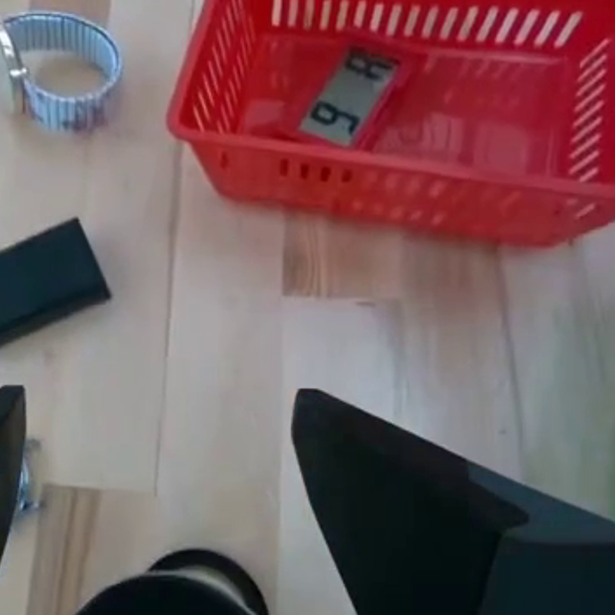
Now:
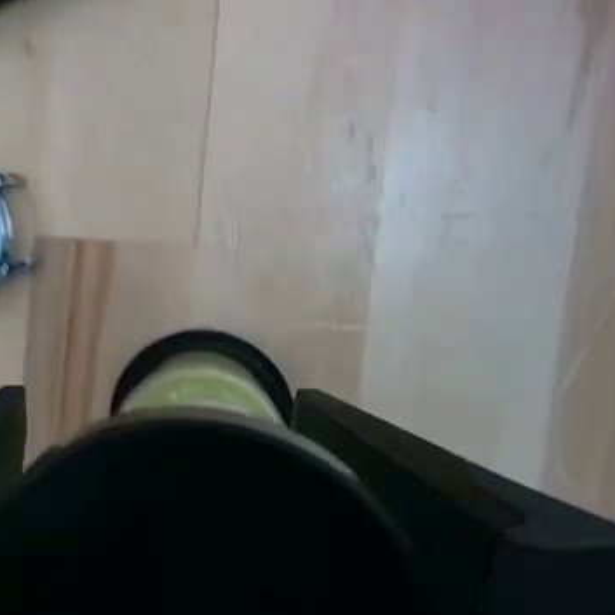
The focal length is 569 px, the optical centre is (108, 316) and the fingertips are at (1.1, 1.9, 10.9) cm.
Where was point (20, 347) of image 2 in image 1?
[27, 574]
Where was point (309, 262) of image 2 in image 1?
[237, 487]
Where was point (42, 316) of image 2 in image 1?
[45, 549]
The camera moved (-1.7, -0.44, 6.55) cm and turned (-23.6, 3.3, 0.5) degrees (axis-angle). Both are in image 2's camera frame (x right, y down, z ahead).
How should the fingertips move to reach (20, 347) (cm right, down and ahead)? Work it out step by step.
In image 1: (27, 574)
Lens distortion: small, but the point shifts too little to triangulate reliably
Depth by eye: about 15.6 cm
Right of the camera = (x - centre x) * depth / focal length = (20 - 108) * 15.6 / 569 = -2.4 cm
Down from the camera = (y - centre y) * depth / focal length = (347 - 316) * 15.6 / 569 = 0.8 cm
Offset = (right, down, depth) - fingertips = (-2.4, 0.8, 15.6) - (1.1, 1.9, 10.9) = (-3.5, -1.1, 4.7) cm
Between the fingers? no
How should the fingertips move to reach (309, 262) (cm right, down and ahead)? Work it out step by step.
In image 1: (237, 487)
Lens distortion: small
Corrected for the turn = (237, 487) rotated by (23.6, -3.3, -0.5) degrees = (199, 246)
Disparity in x = 199 - 309 = -110 px
Pixels from centre = 199 - 108 = 91 px
Depth = (focal length * move right - pixels from centre * move ahead) / disparity = (569 * (-1.7) - 91 * 6.55) / (-110) = (-967.3 - 596.05) / (-110) = -1563.35 / (-110) = 14.2 cm
Right of the camera = (x - centre x) * depth / focal length = (309 - 108) * 14.2 / 569 = 5.0 cm
Down from the camera = (y - centre y) * depth / focal length = (262 - 316) * 14.2 / 569 = -1.3 cm
Offset = (right, down, depth) - fingertips = (5.0, -1.3, 14.2) - (1.1, 1.9, 10.9) = (3.9, -3.2, 3.3) cm
Between the fingers? no
